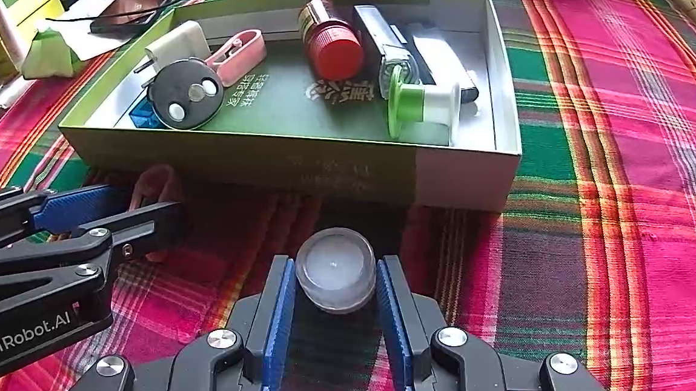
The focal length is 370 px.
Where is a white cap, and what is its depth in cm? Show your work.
Position in the image: (335, 260)
Opposite edges: (295, 270), (374, 270)
Size in pixels = 374 - 295 = 79 px
True size ~ 2.5 cm
Depth = focal length * true size / size in pixels = 370 * 2.5 / 79 = 11.7 cm
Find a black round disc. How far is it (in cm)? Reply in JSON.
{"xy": [177, 110], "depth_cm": 19.3}
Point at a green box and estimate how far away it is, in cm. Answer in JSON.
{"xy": [321, 126], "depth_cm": 18.9}
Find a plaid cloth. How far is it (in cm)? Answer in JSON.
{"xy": [638, 186], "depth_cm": 13.3}
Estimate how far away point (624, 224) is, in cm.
12.4
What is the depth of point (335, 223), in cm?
15.3
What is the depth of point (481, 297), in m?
0.121
